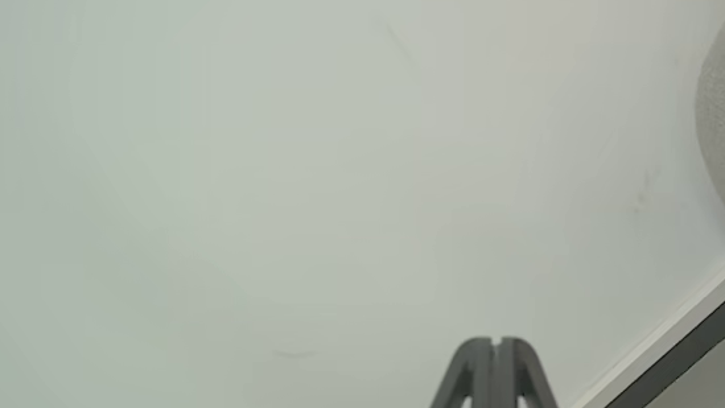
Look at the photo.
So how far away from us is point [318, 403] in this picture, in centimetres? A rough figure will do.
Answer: It's about 71 cm away.
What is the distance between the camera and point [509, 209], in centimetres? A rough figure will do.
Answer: It's about 61 cm away.
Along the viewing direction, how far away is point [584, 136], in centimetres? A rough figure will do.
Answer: Approximately 58 cm.
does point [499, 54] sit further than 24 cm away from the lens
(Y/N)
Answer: Y
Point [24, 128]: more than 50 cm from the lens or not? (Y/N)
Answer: Y
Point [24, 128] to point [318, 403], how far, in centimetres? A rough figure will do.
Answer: I'd say 37 cm.
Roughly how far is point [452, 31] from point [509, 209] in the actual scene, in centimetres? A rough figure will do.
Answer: My estimate is 17 cm.
